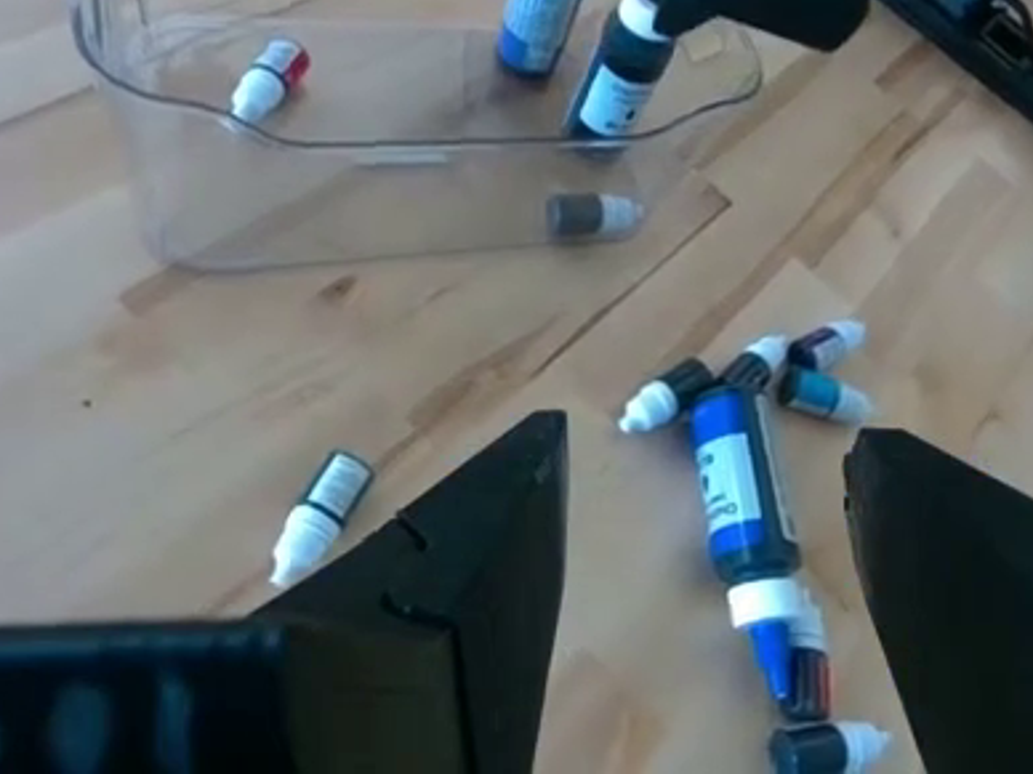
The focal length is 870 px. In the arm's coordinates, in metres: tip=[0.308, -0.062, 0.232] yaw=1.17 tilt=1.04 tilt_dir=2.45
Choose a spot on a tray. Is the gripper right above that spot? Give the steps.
Tray: at (179, 134)
Spot straight below the gripper: (366, 739)
Offset right in the picture: about -0.121 m
Offset up in the picture: about 0.232 m
Picture right, in the arm's axes = (cos(yaw), sin(yaw)) = (cos(1.17), sin(1.17)) = (0.390, 0.921)
Picture up, in the arm's axes = (-sin(yaw), cos(yaw)) = (-0.921, 0.390)
Move = offset right * picture right + offset up * picture up = -0.121 * (0.390, 0.921) + 0.232 * (-0.921, 0.390) = (-0.261, -0.021) m
New position = tip + move = (0.308, -0.062) + (-0.261, -0.021) = (0.047, -0.083) m
Length of the move = sqrt((-0.261)^2 + (-0.021)^2) = 0.262 m
Lined up (within 0.02 m)? 0.262 >= 0.02, so no
